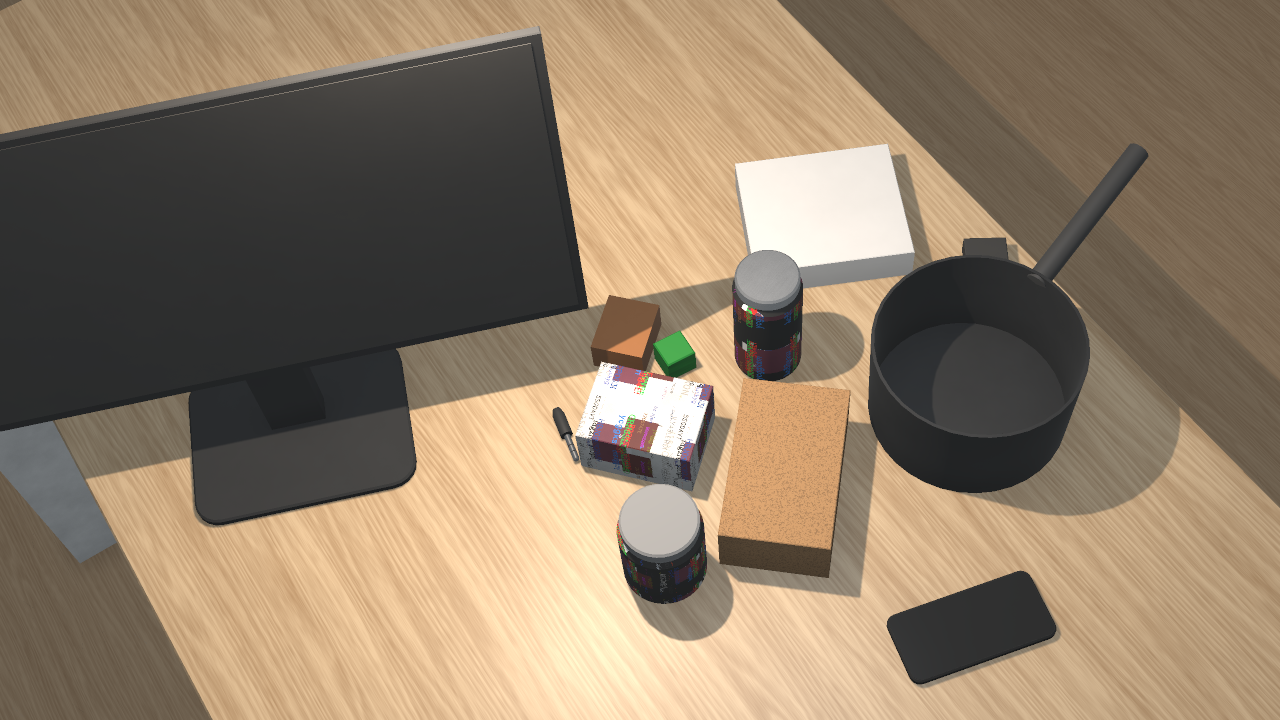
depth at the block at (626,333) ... 5.4 ft
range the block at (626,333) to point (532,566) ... 0.8 ft
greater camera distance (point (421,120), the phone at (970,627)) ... the phone at (970,627)
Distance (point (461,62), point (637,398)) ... 1.4 ft
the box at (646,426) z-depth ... 5.1 ft
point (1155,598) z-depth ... 4.9 ft
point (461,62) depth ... 4.1 ft
